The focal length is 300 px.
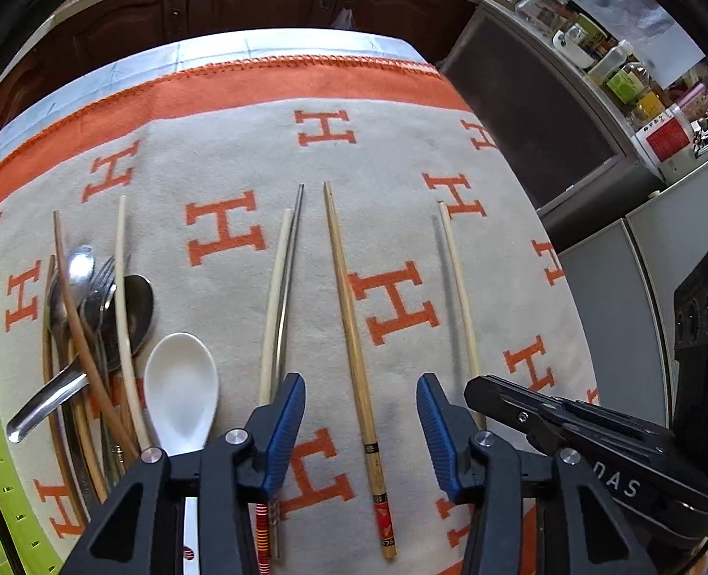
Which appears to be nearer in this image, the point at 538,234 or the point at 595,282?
the point at 538,234

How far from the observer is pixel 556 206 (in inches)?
19.99

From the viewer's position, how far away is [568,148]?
44.2 centimetres

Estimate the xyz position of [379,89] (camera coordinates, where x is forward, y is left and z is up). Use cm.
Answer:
(25.0, -2.5, 20.1)

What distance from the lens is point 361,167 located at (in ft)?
0.67

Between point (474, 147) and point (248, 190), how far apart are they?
0.709ft

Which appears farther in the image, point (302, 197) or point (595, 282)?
point (595, 282)

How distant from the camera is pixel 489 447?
0.07 meters

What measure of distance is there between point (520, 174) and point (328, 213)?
1.996 ft

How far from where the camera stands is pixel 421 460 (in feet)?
0.48

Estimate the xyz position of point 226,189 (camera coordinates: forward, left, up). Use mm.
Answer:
(171, 82, 64)

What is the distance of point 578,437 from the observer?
7.2 centimetres

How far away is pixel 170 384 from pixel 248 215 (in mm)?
107

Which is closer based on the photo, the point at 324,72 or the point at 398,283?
the point at 398,283

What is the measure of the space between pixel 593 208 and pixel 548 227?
0.423 ft

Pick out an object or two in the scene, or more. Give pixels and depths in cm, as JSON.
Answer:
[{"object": "metal stick", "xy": [286, 289], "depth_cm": 15.9}, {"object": "brown patterned chopstick", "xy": [354, 347], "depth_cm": 15.6}]

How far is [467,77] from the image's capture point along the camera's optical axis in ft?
2.07

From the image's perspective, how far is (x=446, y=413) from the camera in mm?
89
